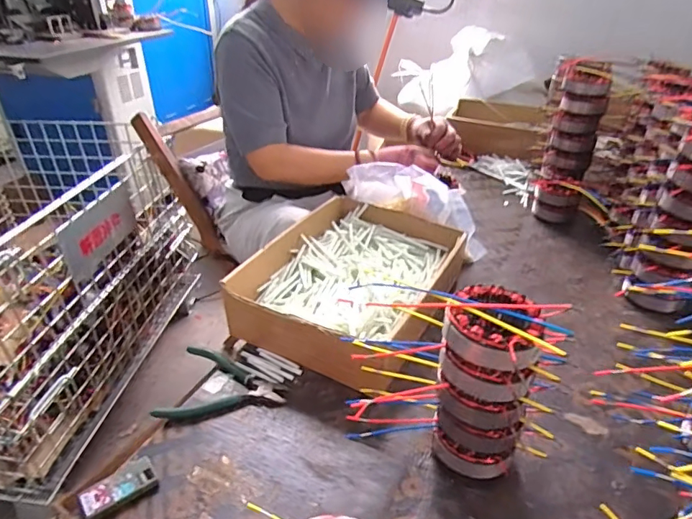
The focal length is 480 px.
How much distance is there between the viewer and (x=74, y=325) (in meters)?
0.974

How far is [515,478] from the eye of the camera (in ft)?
1.618

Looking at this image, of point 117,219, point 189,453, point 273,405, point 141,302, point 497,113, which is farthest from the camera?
point 497,113

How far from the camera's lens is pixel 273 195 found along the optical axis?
104.9 cm

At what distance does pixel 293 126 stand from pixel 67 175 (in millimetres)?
819

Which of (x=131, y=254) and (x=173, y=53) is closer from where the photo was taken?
(x=131, y=254)

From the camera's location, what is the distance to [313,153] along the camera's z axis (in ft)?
3.086

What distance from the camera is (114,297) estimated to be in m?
1.095

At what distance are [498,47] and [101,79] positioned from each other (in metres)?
1.303

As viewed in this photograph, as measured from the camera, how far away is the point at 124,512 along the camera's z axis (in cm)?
45.9

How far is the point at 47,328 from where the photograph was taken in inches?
36.80

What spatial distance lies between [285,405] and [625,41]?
1831 mm

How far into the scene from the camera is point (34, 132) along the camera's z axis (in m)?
1.308

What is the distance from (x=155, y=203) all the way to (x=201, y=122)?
243 mm

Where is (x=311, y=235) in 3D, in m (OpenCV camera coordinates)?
(-0.056, -0.039, 0.774)

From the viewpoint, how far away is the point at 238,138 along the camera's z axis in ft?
3.169

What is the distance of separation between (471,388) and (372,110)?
0.878 meters

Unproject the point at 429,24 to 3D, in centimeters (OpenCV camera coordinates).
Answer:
(32.2, -90.4, 184.4)

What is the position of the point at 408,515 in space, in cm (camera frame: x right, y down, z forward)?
(6.0, 24.5, 45.8)

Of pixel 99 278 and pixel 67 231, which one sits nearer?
pixel 67 231

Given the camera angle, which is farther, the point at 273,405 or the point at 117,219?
the point at 117,219

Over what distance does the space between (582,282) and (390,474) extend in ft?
1.612

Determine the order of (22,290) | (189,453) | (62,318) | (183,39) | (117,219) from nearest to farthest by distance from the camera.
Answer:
1. (189,453)
2. (22,290)
3. (62,318)
4. (117,219)
5. (183,39)
